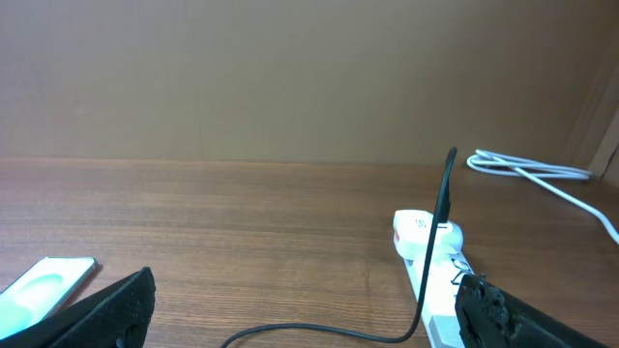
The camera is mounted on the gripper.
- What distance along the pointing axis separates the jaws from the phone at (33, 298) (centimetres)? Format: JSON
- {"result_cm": 15.6}
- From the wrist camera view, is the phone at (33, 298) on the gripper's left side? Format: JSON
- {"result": true}
